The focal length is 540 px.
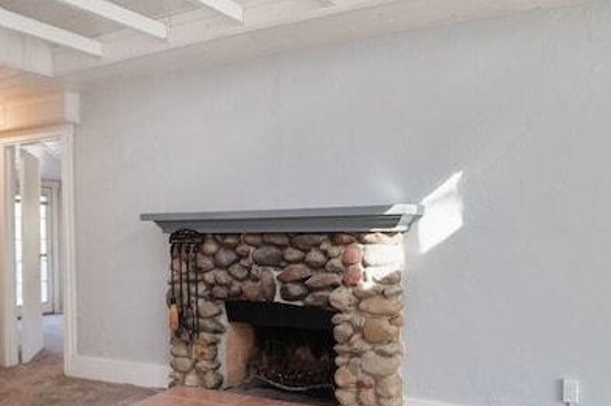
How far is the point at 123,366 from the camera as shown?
13.8 ft

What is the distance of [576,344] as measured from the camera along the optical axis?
2626 mm

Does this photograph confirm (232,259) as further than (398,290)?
Yes

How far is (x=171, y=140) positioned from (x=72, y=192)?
108 cm

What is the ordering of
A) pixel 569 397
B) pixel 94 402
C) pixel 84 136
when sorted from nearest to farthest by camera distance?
1. pixel 569 397
2. pixel 94 402
3. pixel 84 136

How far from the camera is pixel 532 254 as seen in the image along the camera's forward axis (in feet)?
9.04

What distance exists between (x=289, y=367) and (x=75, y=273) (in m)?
1.96

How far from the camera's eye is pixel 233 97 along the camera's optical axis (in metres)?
3.79

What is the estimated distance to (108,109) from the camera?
173 inches

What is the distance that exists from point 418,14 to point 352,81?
0.57m

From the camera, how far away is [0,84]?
14.2 feet

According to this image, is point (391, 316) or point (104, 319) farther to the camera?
point (104, 319)

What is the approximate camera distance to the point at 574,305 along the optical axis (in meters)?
2.64

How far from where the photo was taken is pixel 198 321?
369 cm

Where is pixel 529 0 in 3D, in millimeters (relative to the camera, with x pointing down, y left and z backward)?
(-1029, -1145, -2733)

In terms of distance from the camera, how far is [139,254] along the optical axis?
13.7ft

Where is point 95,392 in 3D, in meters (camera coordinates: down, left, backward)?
(1.36, 1.49, -3.93)

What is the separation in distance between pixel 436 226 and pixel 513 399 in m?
1.02

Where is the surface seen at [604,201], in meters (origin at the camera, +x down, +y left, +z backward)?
(-0.01, -1.49, -2.60)

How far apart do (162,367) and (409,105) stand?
258 cm

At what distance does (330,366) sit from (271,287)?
0.71m

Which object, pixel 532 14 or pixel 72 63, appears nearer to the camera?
pixel 532 14

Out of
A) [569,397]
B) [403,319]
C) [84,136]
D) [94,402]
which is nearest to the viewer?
[569,397]
